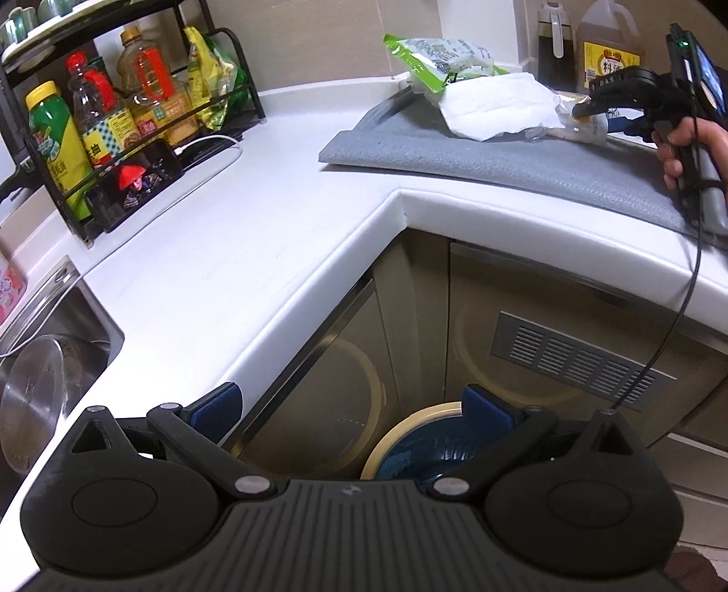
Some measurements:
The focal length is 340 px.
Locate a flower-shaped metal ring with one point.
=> I can't tell, because I don't see any flower-shaped metal ring.
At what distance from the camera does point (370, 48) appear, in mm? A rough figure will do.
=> 391 mm, roughly.
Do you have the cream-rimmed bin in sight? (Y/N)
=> Y
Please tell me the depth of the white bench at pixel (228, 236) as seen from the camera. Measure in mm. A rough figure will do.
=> Maybe 292 mm.
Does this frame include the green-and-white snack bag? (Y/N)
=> Y
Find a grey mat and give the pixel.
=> (499, 160)
